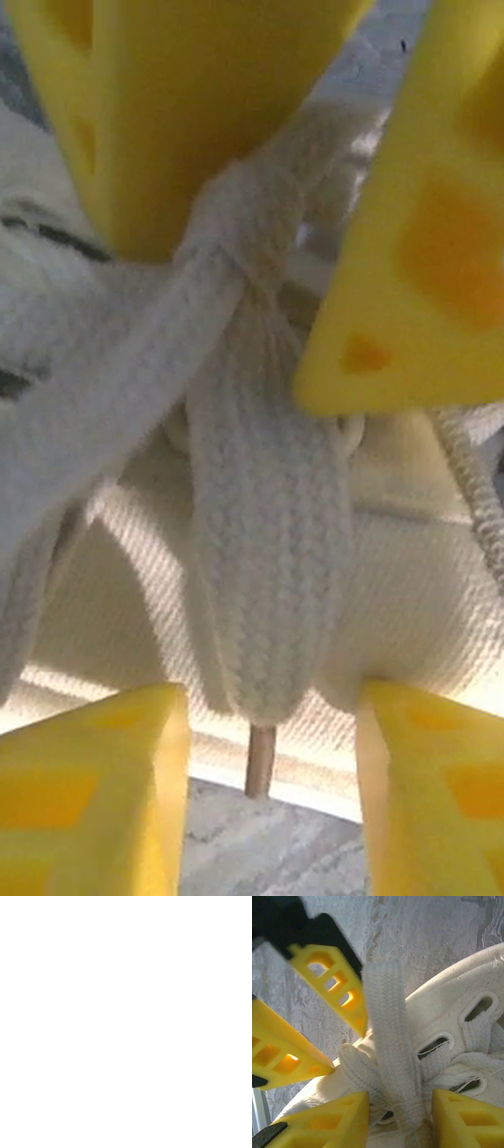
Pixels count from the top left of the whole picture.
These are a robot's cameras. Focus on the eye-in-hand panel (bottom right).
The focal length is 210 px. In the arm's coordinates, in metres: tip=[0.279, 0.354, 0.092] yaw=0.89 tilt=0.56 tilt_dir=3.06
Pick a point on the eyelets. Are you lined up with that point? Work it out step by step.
Eyelets: at (440, 1043)
Where the gripper would land: (400, 1099)
Error right in the picture: about 0.016 m
Error up in the picture: about 0.025 m
Picture right, in the arm's axes = (cos(yaw), sin(yaw)) = (cos(0.89), sin(0.89)) = (0.629, 0.777)
Picture up, in the arm's axes = (-sin(yaw), cos(yaw)) = (-0.777, 0.629)
Move = error right * picture right + error up * picture up = 0.016 * (0.629, 0.777) + 0.025 * (-0.777, 0.629) = (-0.009, 0.028) m
Goal = tip + move = (0.279, 0.354) + (-0.009, 0.028) = (0.270, 0.382) m
Distance to move = sqrt((-0.009)^2 + 0.028^2) = 0.029 m
Lined up (within 0.02 m)? 0.029 >= 0.02, so no
